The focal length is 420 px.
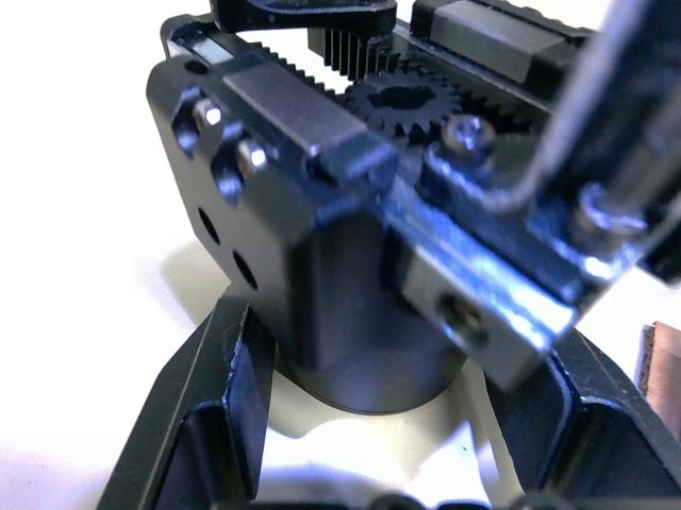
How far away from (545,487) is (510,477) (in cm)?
1.9

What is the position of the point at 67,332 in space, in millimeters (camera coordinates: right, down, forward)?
(-66, 20, 101)

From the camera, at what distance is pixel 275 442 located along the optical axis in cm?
8.7

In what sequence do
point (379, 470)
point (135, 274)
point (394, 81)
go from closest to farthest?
point (394, 81), point (379, 470), point (135, 274)

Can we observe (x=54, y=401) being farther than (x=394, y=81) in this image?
Yes

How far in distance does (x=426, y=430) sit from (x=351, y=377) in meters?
0.028

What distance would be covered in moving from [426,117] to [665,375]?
0.087 m

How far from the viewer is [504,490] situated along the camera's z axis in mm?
83

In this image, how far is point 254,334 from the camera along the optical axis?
73mm

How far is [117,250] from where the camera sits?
0.115 meters

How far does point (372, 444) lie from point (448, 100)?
0.070m

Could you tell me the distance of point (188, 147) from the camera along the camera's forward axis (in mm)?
61

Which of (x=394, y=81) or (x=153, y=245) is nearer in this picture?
(x=394, y=81)

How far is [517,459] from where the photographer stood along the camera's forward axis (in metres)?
0.073

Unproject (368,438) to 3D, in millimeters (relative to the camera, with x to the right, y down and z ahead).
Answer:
(6, 40, 89)

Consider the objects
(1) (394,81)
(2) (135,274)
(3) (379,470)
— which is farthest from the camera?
(2) (135,274)

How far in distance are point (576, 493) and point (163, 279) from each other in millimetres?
100

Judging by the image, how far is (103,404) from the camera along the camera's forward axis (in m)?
0.090

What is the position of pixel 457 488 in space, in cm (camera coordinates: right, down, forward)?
(2.4, 4.8, 8.3)

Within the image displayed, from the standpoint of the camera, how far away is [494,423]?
0.091m

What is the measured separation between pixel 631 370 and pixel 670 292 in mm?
34

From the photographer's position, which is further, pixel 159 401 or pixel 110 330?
pixel 110 330

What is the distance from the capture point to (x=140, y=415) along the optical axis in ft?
0.194
